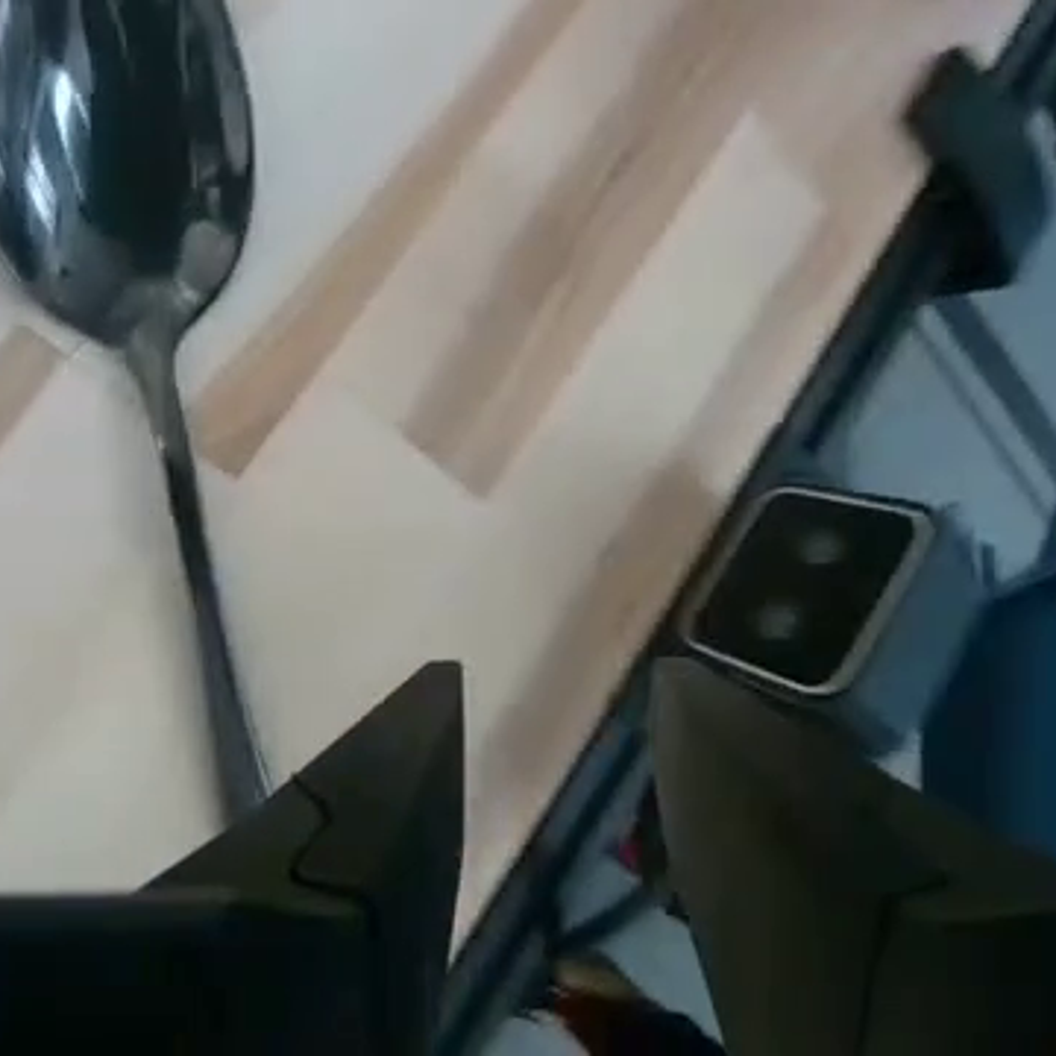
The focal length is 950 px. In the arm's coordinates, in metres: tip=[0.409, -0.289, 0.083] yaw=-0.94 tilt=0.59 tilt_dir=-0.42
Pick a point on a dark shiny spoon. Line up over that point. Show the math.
Dark shiny spoon: at (98, 83)
Where the gripper would land: (319, 612)
Gap right in the image ≈ -0.041 m
Gap up in the image ≈ 0.082 m
Image right, in the arm's axes = (cos(yaw), sin(yaw)) = (cos(-0.94), sin(-0.94)) = (0.590, -0.808)
Image up, in the arm's axes = (-sin(yaw), cos(yaw)) = (0.808, 0.590)
Move = gap right × image right + gap up × image up = -0.041 × (0.590, -0.808) + 0.082 × (0.808, 0.590) = (0.042, 0.082) m
New position = tip + move = (0.409, -0.289) + (0.042, 0.082) = (0.451, -0.207) m
Length of the move = √(0.042² + 0.082²) = 0.092 m
Lined up before the move (within 0.02 m)? 0.092 ≥ 0.02, so no
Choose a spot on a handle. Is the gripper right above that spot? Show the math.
Handle: at (233, 734)
Where the gripper would land: (319, 612)
Gap right in the image ≈ -0.017 m
Gap up in the image ≈ -0.021 m
Image right, in the arm's axes = (cos(yaw), sin(yaw)) = (cos(-0.94), sin(-0.94)) = (0.590, -0.808)
Image up, in the arm's axes = (-sin(yaw), cos(yaw)) = (0.808, 0.590)
Move = gap right × image right + gap up × image up = -0.017 × (0.590, -0.808) + (-0.021) × (0.808, 0.590) = (-0.027, 0.001) m
New position = tip + move = (0.409, -0.289) + (-0.027, 0.001) = (0.382, -0.288) m
Length of the move = √((-0.027)² + 0.001²) = 0.027 m
Lined up (within 0.02 m)? 0.027 ≥ 0.02, so no
